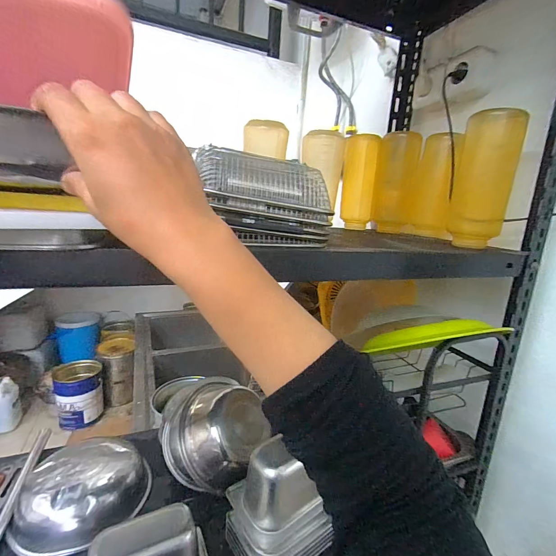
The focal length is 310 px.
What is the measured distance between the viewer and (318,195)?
1.326ft

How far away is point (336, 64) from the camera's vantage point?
44.94 inches

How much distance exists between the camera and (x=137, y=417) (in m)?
1.18

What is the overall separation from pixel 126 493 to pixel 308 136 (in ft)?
2.66

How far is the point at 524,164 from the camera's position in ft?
1.80

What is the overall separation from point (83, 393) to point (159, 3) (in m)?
2.47

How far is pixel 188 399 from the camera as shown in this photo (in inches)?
24.93

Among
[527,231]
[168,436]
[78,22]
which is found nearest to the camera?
[78,22]

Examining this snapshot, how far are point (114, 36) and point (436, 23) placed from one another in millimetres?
804

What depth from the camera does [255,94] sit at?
1.34 meters

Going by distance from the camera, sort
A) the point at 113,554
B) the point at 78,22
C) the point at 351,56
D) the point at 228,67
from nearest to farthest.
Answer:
the point at 78,22 < the point at 113,554 < the point at 351,56 < the point at 228,67

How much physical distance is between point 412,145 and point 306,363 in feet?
2.19

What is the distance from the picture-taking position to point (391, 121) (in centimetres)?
82.3

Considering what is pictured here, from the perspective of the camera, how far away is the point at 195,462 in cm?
58.5

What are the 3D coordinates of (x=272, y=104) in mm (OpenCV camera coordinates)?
(-24, -750, 1348)

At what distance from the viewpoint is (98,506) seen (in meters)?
0.53

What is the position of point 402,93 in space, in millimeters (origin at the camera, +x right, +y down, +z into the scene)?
(323, -478, 808)

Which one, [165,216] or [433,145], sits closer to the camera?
[165,216]

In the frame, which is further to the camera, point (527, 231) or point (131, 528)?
point (527, 231)

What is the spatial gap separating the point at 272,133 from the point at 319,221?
1.062 ft

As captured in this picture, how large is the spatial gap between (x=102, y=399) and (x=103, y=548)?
8.021ft

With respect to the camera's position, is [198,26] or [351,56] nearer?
[351,56]

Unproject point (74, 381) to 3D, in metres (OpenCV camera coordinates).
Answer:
(-1.574, 0.804, 2.412)
